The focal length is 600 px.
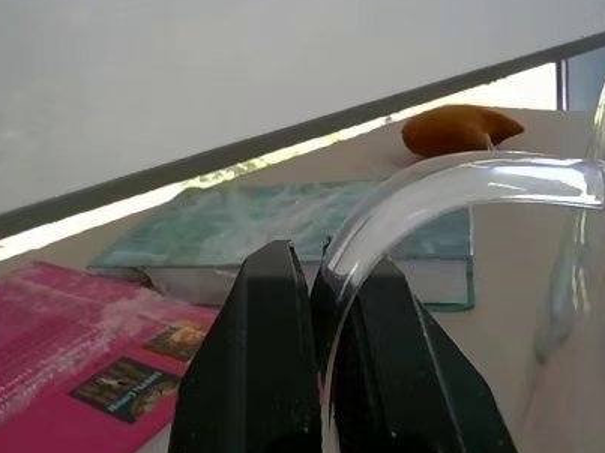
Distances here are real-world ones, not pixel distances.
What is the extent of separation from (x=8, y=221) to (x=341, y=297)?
68.4 cm

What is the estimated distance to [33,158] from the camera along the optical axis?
0.670 meters

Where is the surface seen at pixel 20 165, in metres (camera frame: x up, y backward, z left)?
(0.071, -0.662, 0.331)

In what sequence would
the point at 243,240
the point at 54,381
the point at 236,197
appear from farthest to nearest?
the point at 236,197 > the point at 243,240 > the point at 54,381

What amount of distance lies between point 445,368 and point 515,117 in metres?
0.691

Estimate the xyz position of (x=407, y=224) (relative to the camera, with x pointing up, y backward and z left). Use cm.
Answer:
(0.0, -8.0, -1.4)

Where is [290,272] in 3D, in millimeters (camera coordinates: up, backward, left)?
(-6, -79, 2)

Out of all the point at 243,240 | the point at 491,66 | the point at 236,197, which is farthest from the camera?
the point at 491,66

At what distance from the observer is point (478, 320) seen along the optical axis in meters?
0.330

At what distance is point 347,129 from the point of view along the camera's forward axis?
35.34 inches

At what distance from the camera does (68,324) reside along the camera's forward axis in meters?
0.322

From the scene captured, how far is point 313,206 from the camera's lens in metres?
0.461

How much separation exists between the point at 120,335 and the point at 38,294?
99 millimetres

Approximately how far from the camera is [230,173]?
808 mm

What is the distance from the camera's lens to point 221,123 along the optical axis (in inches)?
31.14

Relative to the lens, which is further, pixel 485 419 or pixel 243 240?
pixel 243 240

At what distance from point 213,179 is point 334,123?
8.15 inches

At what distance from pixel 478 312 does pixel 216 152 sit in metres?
0.526

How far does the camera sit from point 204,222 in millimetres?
454

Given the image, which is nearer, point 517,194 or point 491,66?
point 517,194

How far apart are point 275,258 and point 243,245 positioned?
1.040ft

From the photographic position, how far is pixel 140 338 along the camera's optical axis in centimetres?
29.7

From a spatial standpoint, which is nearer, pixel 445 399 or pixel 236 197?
pixel 445 399
